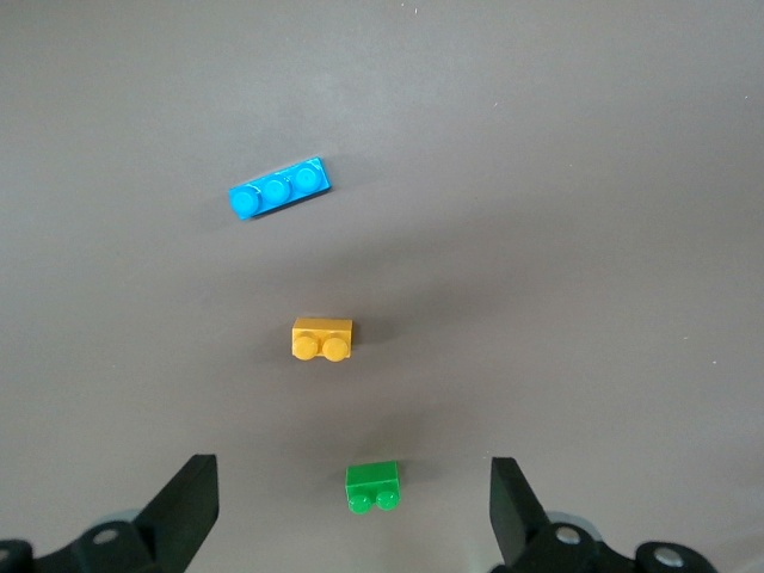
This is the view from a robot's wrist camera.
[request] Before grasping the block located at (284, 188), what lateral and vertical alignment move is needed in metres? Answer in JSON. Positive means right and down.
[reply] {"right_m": -0.09, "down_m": -0.14}
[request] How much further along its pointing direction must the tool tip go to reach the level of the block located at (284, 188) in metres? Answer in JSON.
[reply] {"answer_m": 0.29}
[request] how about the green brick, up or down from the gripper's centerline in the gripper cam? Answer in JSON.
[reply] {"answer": "down"}
